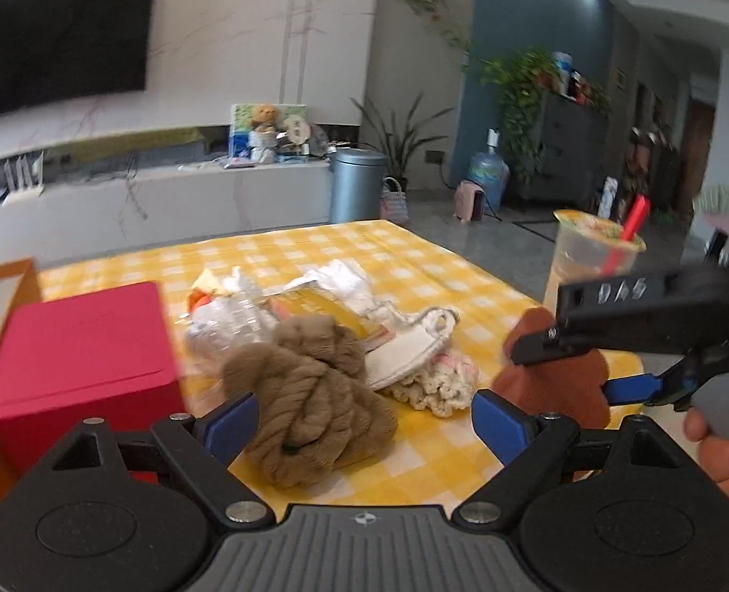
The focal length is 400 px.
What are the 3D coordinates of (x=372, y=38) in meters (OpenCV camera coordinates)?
(0.044, -1.371, 1.800)

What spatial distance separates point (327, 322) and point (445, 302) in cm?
23.2

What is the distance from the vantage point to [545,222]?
96.88 inches

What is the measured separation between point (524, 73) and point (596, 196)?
1.499 metres

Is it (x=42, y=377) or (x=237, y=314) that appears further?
(x=237, y=314)

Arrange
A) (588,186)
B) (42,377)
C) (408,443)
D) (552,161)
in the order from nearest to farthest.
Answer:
(42,377), (408,443), (552,161), (588,186)

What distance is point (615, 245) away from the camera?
10.25 inches

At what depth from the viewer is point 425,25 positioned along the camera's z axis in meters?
1.885

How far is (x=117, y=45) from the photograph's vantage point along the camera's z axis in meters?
1.120

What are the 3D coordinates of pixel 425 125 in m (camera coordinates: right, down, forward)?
(0.364, -1.023, 2.208)

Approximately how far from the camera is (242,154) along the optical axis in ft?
5.637

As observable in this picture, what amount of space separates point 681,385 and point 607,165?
4158mm

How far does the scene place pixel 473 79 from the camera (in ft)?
7.188

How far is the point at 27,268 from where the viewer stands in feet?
0.781

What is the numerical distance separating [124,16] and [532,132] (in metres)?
2.448

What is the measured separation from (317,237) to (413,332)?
317 millimetres

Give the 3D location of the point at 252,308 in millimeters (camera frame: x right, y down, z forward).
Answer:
(-95, 10, 330)

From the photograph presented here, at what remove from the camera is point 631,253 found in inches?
10.39

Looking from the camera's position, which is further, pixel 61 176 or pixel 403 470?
pixel 61 176

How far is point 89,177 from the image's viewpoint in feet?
4.432

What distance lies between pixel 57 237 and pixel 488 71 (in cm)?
246.3

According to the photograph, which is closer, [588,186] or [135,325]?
[135,325]

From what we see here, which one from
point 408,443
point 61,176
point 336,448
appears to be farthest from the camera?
point 61,176
